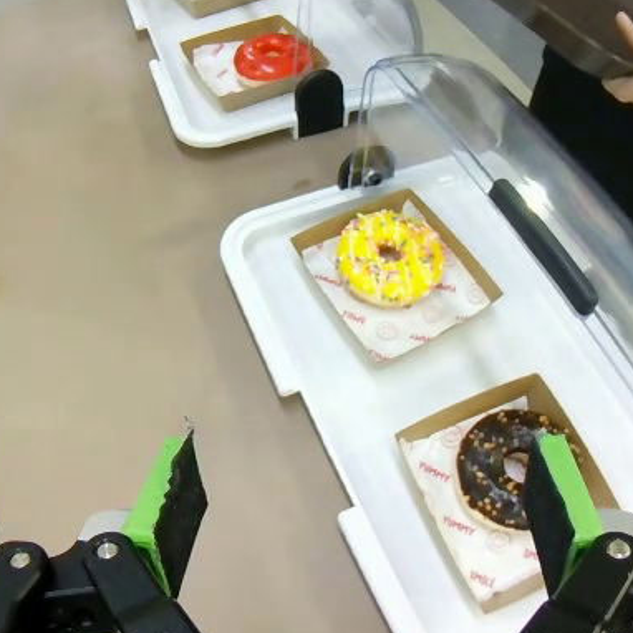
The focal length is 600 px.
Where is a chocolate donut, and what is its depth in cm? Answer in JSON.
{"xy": [502, 434], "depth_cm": 42.2}
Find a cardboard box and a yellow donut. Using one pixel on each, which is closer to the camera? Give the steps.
Cardboard box: at (527, 386), depth ≈ 44.5 cm
Yellow donut: at (388, 252), depth ≈ 51.2 cm
Comparison: 44.5 < 51.2
Closer: cardboard box
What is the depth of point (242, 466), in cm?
43.1
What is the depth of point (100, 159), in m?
0.606
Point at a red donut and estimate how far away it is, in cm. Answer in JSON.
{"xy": [274, 55], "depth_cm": 66.8}
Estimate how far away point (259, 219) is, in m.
0.534
